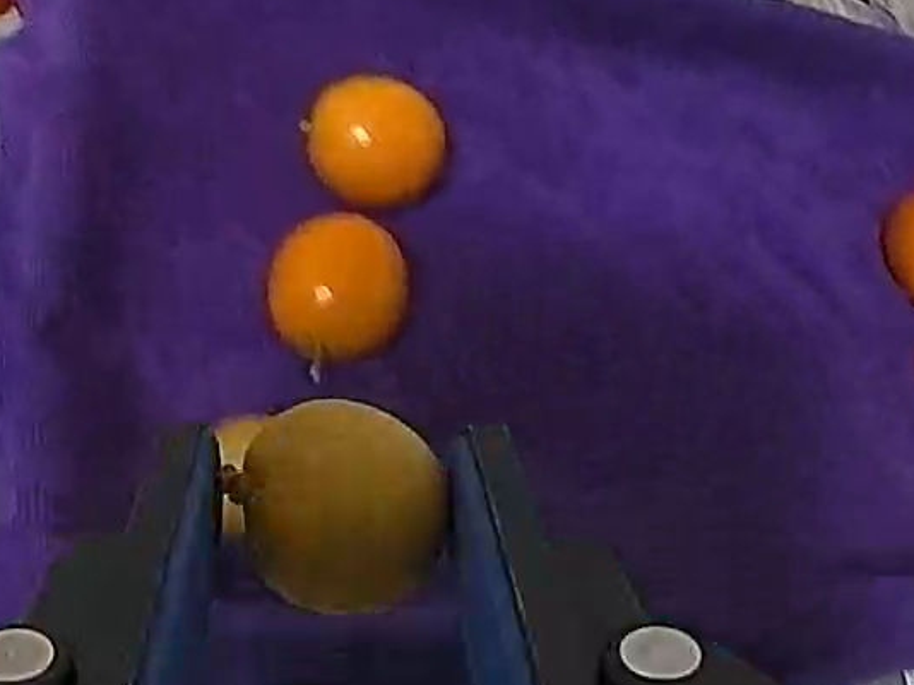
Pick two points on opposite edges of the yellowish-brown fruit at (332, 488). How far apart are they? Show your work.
True size ≈ 2.5 cm
Edges: (326, 400), (342, 614)
Size in the image = √((342 − 326)² + (614 − 400)²) = 215 px
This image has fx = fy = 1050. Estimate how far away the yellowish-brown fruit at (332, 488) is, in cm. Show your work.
Distance = focal length × true size ÷ size in the image = 1050 × 2.5 ÷ 215 = 12.2 cm
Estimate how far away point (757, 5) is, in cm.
33.6
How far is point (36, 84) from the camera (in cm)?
23.4
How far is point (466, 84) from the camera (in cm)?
31.4
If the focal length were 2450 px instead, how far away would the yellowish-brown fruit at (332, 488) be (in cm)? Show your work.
Distance = focal length × true size ÷ size in the image = 2450 × 2.5 ÷ 215 = 28.5 cm
